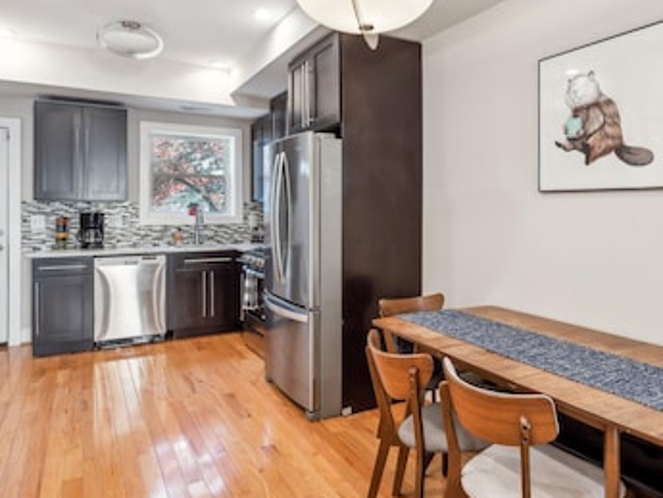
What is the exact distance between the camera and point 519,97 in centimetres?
269

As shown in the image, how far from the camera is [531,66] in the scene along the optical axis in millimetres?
2598

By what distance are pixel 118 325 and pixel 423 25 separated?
13.2ft

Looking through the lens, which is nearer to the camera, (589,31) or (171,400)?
(589,31)

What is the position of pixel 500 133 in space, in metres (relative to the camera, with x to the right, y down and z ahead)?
(1.02, -0.69, 2.84)

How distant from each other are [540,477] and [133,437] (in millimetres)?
2423

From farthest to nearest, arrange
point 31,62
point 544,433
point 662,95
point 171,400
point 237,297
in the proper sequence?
point 237,297 > point 31,62 > point 171,400 > point 662,95 > point 544,433

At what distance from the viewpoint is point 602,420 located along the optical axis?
1.37 metres

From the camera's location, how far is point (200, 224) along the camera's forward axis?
606 cm

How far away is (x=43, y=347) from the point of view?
4.97 meters

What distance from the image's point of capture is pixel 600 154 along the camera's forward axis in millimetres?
2225

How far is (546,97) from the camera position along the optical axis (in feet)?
8.15

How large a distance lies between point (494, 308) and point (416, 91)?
1642 mm

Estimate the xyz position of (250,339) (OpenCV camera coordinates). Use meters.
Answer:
(-0.77, 0.89, 5.15)

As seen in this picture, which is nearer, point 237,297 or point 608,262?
point 608,262

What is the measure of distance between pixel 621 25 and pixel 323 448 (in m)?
2.68

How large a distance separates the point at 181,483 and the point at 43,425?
131cm

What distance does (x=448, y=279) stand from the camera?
11.0 ft

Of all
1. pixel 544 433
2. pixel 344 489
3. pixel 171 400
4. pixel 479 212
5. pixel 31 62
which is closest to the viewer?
pixel 544 433

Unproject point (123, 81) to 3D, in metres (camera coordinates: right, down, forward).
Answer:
(-1.93, -1.61, 4.91)

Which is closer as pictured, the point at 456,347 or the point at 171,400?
the point at 456,347

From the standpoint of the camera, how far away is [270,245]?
3.80 meters

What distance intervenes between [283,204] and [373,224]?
25.5 inches
